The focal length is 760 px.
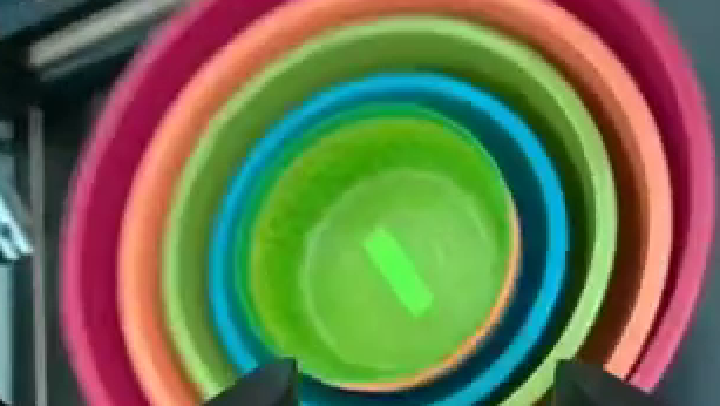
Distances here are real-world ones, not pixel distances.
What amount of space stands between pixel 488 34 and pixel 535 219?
8.3 cm

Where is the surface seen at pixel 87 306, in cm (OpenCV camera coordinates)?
(-12.1, 4.6, 33.2)

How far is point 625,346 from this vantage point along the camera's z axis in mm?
259

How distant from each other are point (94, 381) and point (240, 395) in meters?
0.248

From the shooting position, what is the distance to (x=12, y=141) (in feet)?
1.678

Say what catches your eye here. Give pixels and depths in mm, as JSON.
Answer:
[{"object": "bright green bowl", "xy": [388, 273], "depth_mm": 339}]

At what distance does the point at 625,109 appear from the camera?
28.4 centimetres

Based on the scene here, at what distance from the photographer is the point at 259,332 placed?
0.326 metres

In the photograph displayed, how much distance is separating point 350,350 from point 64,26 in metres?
0.317

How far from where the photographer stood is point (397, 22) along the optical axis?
1.106 ft

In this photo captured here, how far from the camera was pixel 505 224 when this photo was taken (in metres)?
0.313

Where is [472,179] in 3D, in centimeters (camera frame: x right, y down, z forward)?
(4.8, -1.0, 33.0)

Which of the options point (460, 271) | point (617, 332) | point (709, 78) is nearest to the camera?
point (617, 332)

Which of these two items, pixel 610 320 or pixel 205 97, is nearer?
pixel 610 320

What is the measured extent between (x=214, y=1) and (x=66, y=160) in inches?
8.23

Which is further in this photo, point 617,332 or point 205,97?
point 205,97

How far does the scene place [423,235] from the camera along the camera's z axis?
0.338 meters

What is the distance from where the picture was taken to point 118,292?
1.119ft
